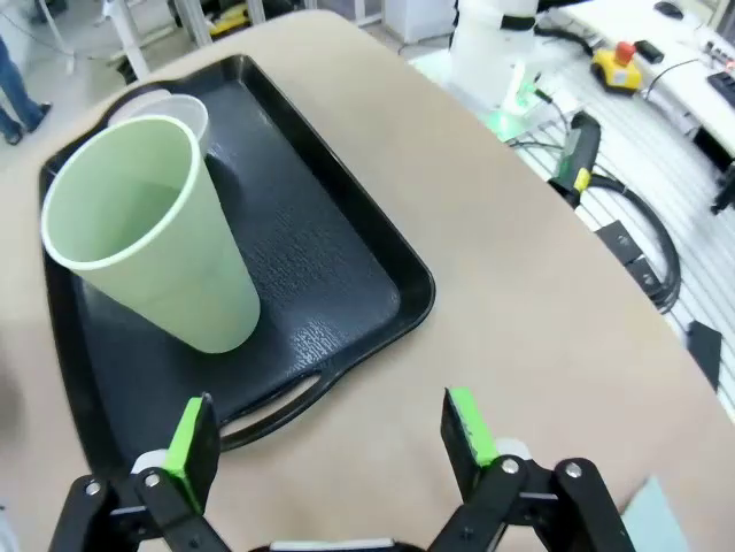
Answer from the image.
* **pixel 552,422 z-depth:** 26.6 centimetres
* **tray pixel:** 346,276
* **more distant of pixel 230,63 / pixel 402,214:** pixel 230,63
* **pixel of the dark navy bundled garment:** not in this picture
